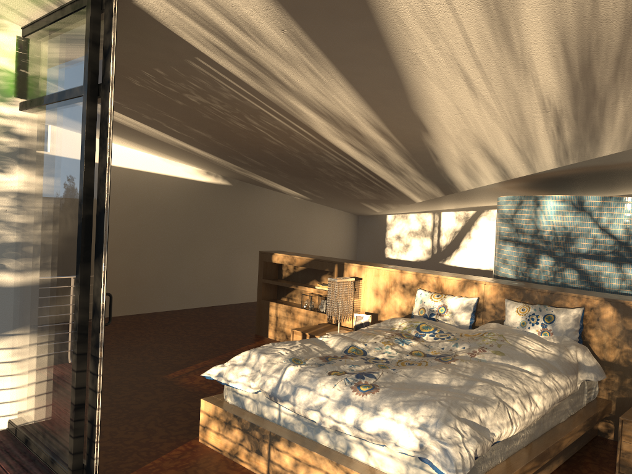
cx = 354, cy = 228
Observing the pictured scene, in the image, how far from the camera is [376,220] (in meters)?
10.0

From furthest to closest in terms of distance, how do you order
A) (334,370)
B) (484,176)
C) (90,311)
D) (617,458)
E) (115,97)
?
(484,176) > (115,97) > (617,458) > (334,370) > (90,311)

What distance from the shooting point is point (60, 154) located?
9.60 feet

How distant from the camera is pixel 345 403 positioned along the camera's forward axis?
271 centimetres

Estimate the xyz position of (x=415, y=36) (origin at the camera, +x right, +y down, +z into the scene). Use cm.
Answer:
(30, -93, 264)

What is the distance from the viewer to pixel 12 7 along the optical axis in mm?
3066

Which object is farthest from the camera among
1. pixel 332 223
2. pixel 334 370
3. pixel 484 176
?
pixel 332 223

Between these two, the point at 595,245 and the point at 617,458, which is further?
the point at 595,245

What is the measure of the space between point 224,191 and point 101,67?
533 cm

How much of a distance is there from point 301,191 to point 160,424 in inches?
201

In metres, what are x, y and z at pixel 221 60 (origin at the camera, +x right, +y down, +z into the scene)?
(-0.82, -1.04, 3.35)

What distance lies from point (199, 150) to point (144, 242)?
1.62 metres

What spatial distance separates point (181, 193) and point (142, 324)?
6.23 feet

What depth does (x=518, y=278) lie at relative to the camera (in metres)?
5.23

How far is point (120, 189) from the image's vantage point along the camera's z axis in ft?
22.5

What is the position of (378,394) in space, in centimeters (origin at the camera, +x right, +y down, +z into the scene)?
(12, 82, 269)

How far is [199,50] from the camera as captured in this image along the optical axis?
10.7 feet

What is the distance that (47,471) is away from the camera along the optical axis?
2901mm

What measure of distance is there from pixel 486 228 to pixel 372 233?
91.4 inches

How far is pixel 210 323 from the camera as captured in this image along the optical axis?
6.82 metres

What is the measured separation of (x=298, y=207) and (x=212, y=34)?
620cm

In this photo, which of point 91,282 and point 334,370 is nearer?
point 91,282

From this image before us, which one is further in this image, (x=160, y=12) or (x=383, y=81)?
(x=383, y=81)
